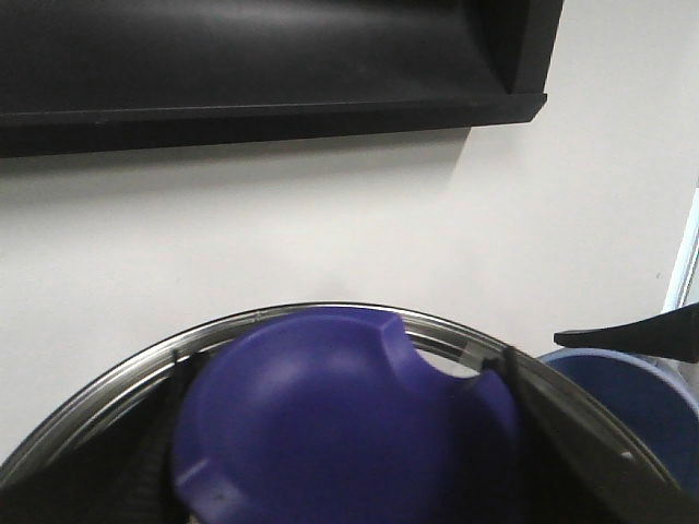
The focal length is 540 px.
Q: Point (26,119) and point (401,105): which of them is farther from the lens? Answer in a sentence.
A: The farther one is point (401,105).
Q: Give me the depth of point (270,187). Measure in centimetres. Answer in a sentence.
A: I'd estimate 40.8 cm.
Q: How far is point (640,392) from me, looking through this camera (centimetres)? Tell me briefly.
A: Looks like 24.1 cm.
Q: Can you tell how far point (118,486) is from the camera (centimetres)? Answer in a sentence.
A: It's roughly 6.6 cm from the lens.
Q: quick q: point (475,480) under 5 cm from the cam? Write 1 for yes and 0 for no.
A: 0
